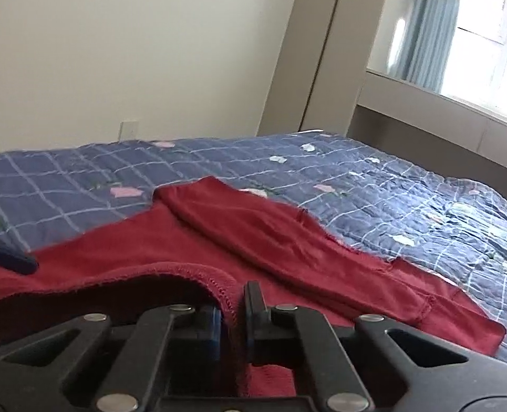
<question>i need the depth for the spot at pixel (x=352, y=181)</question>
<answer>Maybe 0.97m.</answer>
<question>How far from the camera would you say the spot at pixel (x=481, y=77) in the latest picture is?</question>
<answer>About 2.13m from the camera.</answer>
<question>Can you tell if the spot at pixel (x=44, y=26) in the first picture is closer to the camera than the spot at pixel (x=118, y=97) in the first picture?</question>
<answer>Yes.</answer>
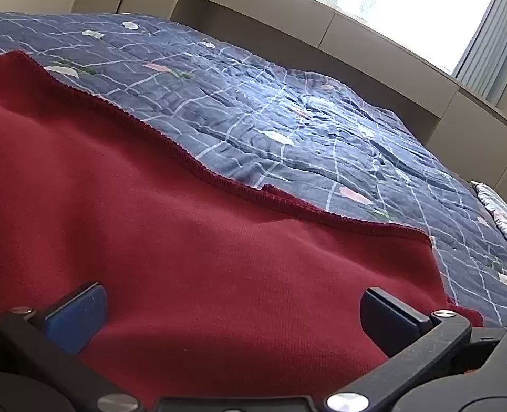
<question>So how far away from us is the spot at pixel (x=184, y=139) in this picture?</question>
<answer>The camera is 0.37m from the spot at pixel (x=184, y=139).</answer>
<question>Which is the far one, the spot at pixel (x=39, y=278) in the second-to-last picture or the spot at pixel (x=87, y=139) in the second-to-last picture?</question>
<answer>That would be the spot at pixel (x=87, y=139) in the second-to-last picture.</answer>
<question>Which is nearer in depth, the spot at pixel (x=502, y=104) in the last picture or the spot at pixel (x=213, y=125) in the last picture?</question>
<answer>The spot at pixel (x=213, y=125) in the last picture is the nearer one.</answer>
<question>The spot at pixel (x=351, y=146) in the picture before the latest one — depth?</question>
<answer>It's about 1.42m away.</answer>
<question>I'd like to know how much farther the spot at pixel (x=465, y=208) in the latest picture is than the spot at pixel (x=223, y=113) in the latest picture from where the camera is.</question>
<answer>About 0.14m.</answer>
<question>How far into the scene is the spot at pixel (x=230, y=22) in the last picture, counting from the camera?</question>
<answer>Approximately 1.89m.</answer>
